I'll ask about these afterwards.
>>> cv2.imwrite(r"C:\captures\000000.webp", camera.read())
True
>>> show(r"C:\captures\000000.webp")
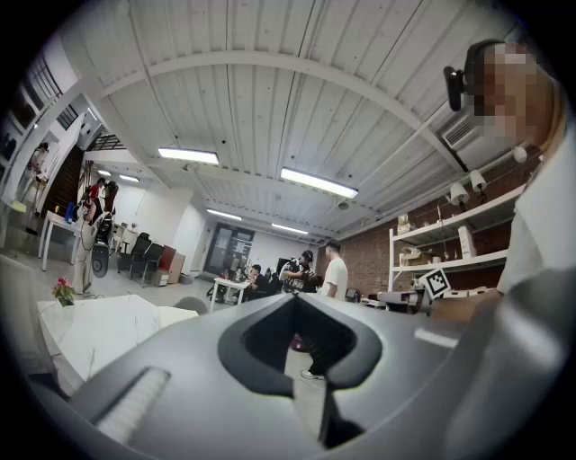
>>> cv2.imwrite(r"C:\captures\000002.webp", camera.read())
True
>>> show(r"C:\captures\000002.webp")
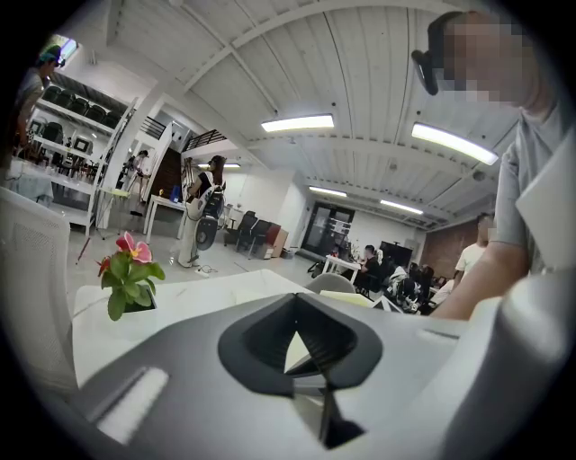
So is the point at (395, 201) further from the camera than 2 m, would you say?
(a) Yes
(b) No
(a)
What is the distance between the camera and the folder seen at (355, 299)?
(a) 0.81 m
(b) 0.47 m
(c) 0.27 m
(b)
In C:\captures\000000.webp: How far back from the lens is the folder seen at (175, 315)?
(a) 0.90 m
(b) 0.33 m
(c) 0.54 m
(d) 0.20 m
(c)
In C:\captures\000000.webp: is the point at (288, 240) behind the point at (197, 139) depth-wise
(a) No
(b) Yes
(b)
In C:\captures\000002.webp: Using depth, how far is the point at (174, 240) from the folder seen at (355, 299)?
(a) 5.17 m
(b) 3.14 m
(b)
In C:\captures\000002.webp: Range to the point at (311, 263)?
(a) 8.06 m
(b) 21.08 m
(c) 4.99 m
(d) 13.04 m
(c)
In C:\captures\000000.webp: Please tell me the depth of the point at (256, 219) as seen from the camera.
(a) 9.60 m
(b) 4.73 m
(b)
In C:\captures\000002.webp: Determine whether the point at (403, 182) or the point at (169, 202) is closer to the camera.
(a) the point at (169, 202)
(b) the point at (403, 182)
(a)
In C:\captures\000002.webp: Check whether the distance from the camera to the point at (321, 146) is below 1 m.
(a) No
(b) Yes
(a)
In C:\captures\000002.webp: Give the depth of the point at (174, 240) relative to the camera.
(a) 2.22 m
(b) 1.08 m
(a)
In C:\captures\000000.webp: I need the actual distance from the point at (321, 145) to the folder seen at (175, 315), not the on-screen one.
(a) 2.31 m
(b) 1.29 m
(a)
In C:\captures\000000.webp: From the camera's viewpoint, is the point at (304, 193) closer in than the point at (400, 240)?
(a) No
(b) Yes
(a)
